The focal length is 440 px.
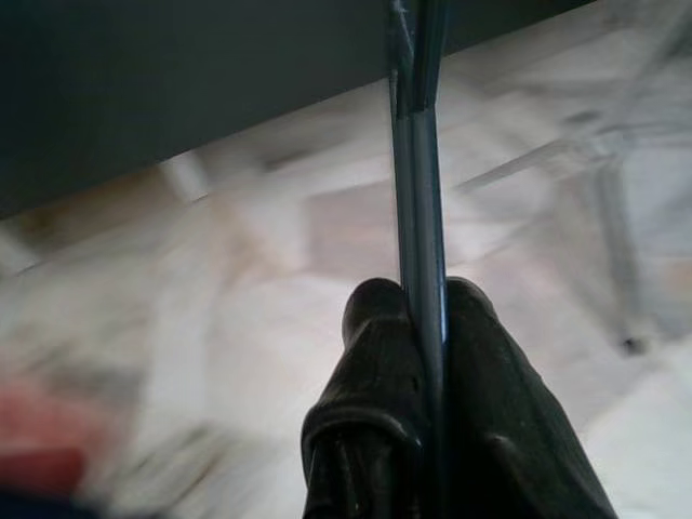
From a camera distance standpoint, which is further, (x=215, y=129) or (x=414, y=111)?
(x=215, y=129)

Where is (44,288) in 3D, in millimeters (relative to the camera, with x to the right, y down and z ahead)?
(-629, 69, 904)

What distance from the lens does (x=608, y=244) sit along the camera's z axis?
0.832 meters

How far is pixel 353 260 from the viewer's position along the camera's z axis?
0.862 m

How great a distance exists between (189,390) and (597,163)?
94.9cm

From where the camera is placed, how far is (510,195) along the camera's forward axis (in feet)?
2.986

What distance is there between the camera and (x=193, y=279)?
879 millimetres

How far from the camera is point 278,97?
2.597 ft

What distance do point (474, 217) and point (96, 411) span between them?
80.3cm

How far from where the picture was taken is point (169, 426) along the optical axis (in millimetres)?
755

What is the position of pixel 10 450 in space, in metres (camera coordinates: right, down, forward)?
(-0.590, 0.344, 0.765)

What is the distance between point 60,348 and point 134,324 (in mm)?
147

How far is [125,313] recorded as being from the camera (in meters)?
0.854

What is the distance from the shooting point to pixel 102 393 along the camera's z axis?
2.587ft

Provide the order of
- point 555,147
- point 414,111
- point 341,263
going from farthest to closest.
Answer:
point 341,263, point 555,147, point 414,111

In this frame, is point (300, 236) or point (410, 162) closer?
point (410, 162)

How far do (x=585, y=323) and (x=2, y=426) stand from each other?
1057mm

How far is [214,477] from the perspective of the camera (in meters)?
0.709

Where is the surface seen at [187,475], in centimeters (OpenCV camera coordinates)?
(-26.2, 36.5, 71.6)

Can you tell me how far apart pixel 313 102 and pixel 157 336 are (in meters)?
0.534

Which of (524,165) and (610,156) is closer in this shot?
(524,165)

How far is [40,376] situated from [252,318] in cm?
41.0

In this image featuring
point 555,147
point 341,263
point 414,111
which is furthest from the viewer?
point 341,263
